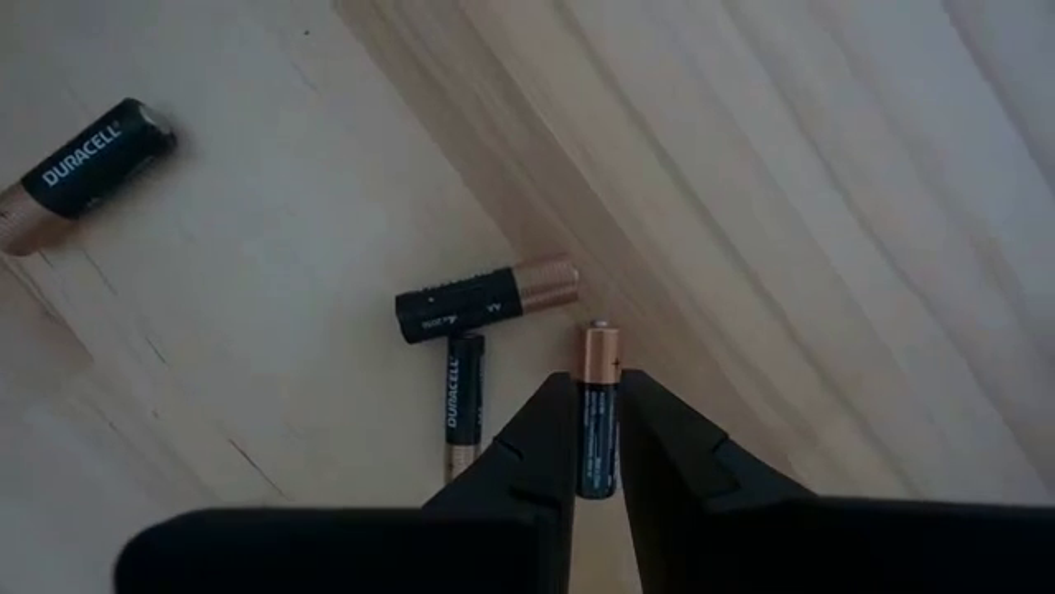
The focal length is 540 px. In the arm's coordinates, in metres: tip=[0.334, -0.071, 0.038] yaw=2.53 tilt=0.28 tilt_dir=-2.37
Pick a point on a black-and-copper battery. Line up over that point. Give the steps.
Black-and-copper battery: pixel (107, 154)
Spot straight below the gripper: (559, 351)
Error right in the picture ≈ -0.114 m
Error up in the picture ≈ 0.052 m
Picture right, in the arm's axes = (cos(yaw), sin(yaw)) = (cos(2.53), sin(2.53)) = (-0.819, 0.574)
Picture up, in the arm's axes = (-sin(yaw), cos(yaw)) = (-0.574, -0.819)
Move = error right × picture right + error up × picture up = -0.114 × (-0.819, 0.574) + 0.052 × (-0.574, -0.819) = (0.064, -0.108) m
Target = tip + move = (0.334, -0.071) + (0.064, -0.108) = (0.398, -0.179) m
Distance to move = √(0.064² + (-0.108)²) = 0.126 m
Already lined up (within 0.02 m)? 0.126 ≥ 0.02, so no
